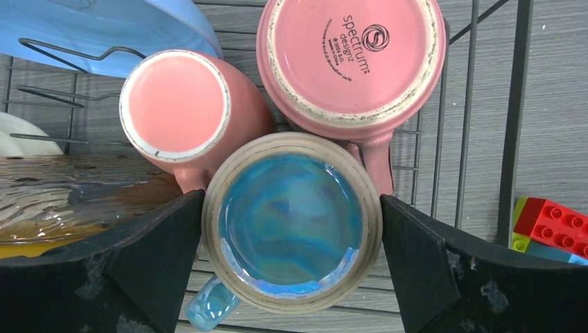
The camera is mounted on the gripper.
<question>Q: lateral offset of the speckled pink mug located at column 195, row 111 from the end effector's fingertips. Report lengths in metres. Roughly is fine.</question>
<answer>left 0.05m</answer>
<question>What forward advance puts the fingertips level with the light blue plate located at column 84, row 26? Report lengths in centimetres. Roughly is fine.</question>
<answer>13cm</answer>
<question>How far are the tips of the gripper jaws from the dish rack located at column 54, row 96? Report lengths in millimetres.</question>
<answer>275mm</answer>
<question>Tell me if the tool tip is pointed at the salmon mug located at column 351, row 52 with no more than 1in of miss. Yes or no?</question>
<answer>no</answer>
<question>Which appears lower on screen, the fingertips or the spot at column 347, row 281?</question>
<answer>the spot at column 347, row 281</answer>
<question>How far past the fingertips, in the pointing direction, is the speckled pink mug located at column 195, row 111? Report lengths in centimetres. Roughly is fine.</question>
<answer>4cm</answer>
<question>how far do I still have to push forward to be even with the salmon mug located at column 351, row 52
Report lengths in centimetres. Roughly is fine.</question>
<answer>5cm</answer>
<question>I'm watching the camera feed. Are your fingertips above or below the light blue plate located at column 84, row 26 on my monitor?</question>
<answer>below</answer>
